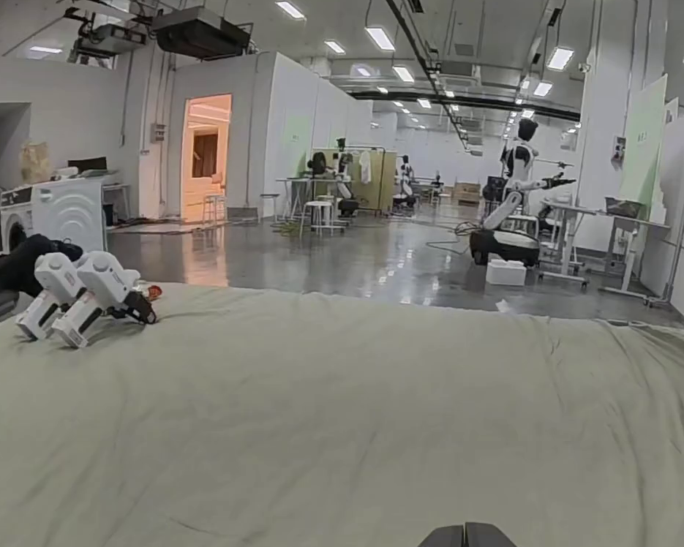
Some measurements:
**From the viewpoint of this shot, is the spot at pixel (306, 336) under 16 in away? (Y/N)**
N.

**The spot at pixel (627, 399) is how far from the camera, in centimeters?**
52.0

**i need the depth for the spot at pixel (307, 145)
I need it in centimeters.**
772.5

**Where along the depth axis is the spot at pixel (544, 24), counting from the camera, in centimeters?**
592.0

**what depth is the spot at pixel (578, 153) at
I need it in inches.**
197.9

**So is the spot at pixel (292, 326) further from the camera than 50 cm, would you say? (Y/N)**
Y.

